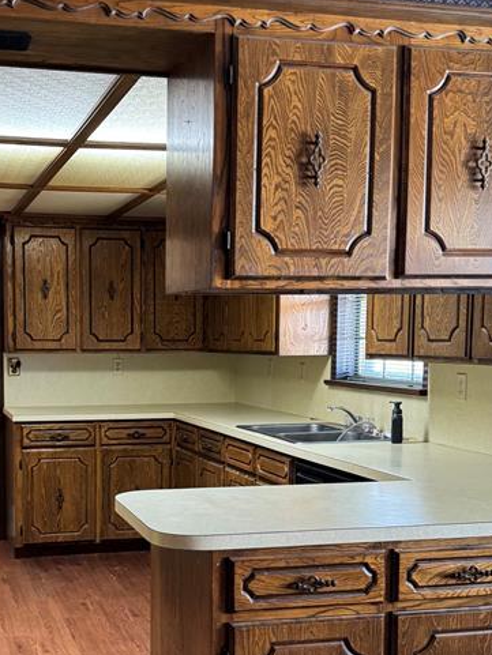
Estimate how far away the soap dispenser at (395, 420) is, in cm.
401.6
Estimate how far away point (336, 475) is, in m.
3.896
